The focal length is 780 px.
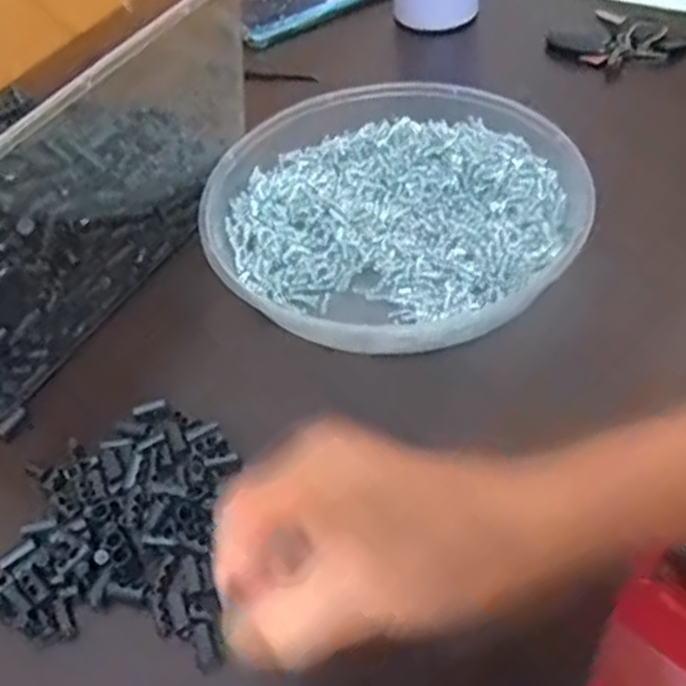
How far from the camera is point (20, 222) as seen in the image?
39.9cm

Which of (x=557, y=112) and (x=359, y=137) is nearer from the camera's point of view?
(x=359, y=137)

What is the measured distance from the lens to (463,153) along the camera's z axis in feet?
1.739

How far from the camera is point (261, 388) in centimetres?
56.8

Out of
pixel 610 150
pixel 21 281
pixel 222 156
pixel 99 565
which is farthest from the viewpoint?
pixel 610 150

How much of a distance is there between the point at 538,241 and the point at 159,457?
0.255m

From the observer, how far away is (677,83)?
0.630 metres

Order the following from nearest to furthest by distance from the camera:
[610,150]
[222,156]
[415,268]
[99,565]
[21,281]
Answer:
[99,565] < [21,281] < [415,268] < [222,156] < [610,150]

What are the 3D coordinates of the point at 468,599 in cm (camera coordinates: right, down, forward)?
(3.8, 7.8, 23.7)

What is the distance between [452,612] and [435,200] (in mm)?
331

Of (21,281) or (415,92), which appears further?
(415,92)

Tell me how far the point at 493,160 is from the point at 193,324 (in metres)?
0.234

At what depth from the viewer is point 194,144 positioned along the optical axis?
56.4cm

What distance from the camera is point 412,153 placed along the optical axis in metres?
0.540

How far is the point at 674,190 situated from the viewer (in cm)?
65.9

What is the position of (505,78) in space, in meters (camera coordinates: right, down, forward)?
(0.142, -0.231, 0.685)

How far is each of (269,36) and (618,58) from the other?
0.293 meters

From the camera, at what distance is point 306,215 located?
51.8cm

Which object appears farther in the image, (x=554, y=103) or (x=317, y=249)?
(x=554, y=103)

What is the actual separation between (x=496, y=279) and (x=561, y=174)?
93 millimetres

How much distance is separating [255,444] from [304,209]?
0.563 ft

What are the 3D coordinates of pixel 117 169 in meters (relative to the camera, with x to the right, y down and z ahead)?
(-0.130, -0.100, 0.458)

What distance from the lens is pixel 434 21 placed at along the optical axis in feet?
2.239
